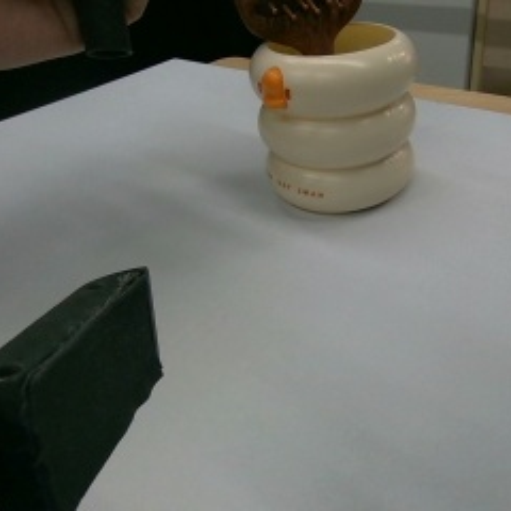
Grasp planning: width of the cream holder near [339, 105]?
Approx. 9.7 cm.
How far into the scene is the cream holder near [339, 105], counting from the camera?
Approx. 25.8 cm.
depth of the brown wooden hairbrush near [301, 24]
Approx. 27.1 cm.
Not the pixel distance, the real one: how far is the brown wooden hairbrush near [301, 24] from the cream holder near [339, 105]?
Approx. 5.8 cm.
